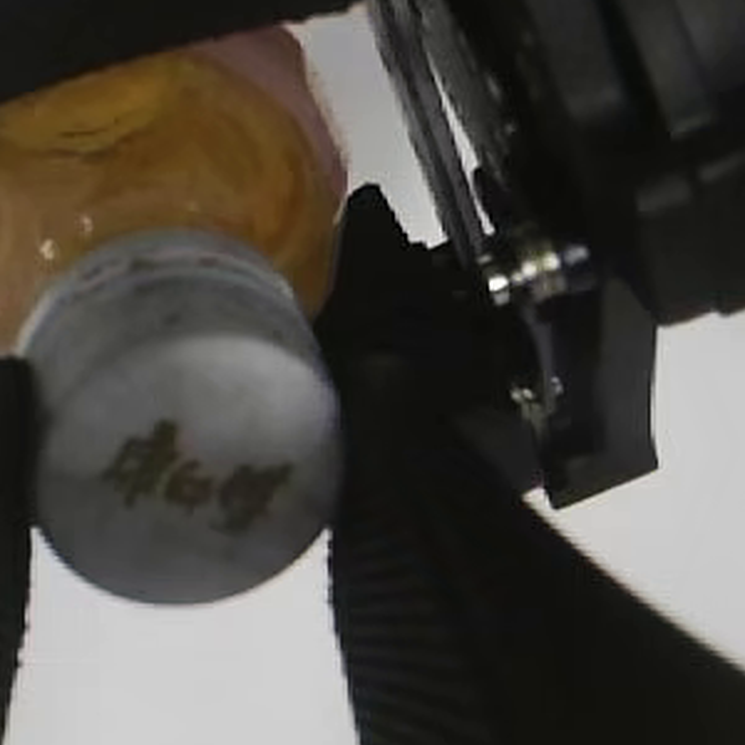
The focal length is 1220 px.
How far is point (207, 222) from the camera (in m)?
0.141
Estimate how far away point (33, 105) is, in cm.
14.4
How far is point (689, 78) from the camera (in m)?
0.125
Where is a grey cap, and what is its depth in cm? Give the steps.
Pixel: (182, 450)
Edge pixels: (162, 229), (202, 604)
Span in the image = sqrt((202 - 162)^2 + (604 - 229)^2) = 377 px
Real span: about 3.6 cm
Distance from the camera = focal length * real span / span in the image = 1220 * 3.6 / 377 = 11.6 cm
